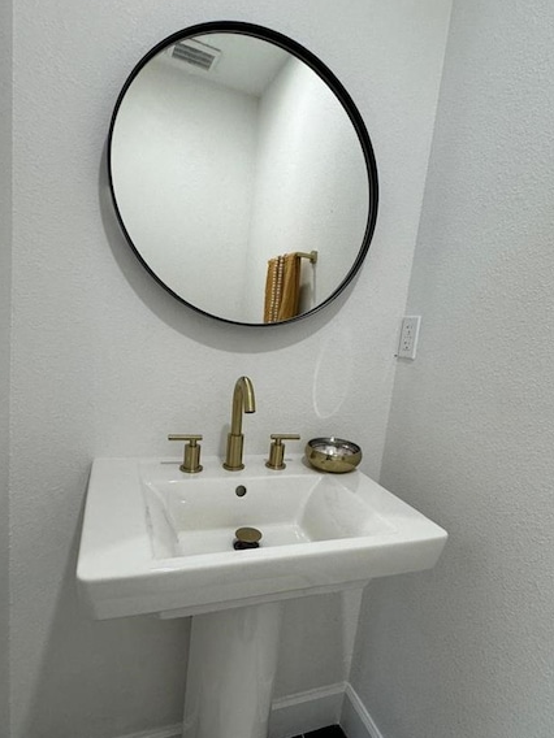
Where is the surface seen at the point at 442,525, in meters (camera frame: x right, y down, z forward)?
(0.37, 0.35, 0.99)

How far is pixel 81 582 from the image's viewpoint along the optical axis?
0.60 meters

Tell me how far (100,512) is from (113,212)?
0.57 m

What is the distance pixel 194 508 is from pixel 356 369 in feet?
1.68

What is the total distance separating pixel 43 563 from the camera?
3.29 ft

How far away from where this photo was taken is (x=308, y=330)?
111cm

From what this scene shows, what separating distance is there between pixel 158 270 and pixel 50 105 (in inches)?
12.8

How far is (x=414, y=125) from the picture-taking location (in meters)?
1.13

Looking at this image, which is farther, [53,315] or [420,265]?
[420,265]

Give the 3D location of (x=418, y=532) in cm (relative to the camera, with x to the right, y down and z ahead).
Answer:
(25, 29, 80)

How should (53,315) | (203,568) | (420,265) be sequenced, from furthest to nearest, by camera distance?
(420,265), (53,315), (203,568)

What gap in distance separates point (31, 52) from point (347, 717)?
1.72m

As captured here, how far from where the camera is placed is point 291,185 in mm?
1055

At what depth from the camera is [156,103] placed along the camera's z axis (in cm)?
95

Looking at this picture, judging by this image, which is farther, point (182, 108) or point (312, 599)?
point (312, 599)

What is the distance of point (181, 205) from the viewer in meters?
0.99

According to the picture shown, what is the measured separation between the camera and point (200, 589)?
2.14 ft

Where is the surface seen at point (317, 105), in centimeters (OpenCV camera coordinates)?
(9, -56, 105)

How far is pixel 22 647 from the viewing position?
3.32 ft

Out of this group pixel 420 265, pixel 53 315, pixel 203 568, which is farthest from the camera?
pixel 420 265

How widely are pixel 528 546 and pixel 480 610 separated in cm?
19

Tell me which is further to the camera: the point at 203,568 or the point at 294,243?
the point at 294,243

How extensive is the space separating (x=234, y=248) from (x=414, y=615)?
3.09ft
